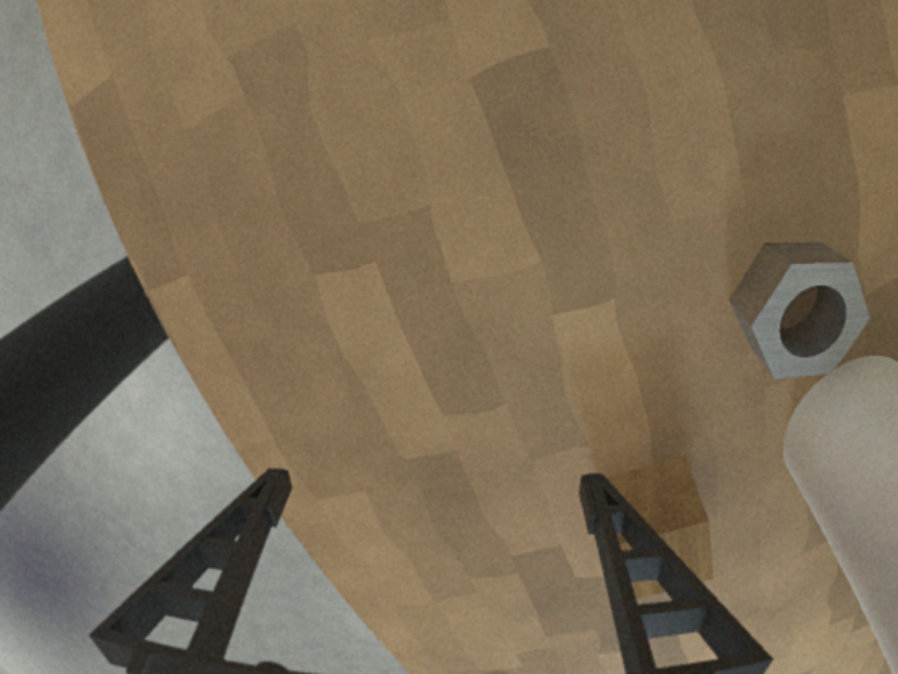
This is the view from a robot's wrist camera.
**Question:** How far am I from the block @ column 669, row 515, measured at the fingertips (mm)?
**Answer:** roughly 95 millimeters

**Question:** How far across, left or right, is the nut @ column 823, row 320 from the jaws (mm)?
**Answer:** right: 125 millimeters

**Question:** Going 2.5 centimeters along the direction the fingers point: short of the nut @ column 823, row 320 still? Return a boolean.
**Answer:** true

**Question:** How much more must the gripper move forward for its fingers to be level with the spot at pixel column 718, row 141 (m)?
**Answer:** roughly 0.057 meters

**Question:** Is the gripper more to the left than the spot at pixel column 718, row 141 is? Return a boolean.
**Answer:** true

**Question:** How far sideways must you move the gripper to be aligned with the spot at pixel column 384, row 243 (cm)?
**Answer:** left: 1.8 centimeters

